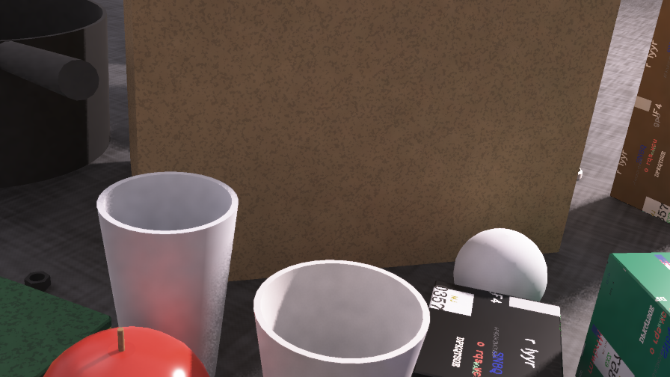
[request] Find the depth of the point at [264, 150]. Tell me briefly.
[reply] Around 43.4 centimeters.
[request] please estimate depth for the ball near [502, 265]
Tell me briefly.
[reply] Its depth is about 42.1 centimeters.
[request] In the actual world, the point at [195, 322] is how far from the nut near [38, 280]? Tell me briefly.
[reply] roughly 15.7 centimeters
[request] How far back from the cup near [170, 262] is the nut near [38, 280] along the optical axis? Tell me briefly.
[reply] Just about 12.7 centimeters.
[request] distance camera the point at [195, 322]
Tell me briefly.
[reply] Looks like 34.5 centimeters.
[request] Report the point-to-point distance between the ball near [502, 265] and the cup near [170, 262]. Tell me briefly.
[reply] About 19.8 centimeters.
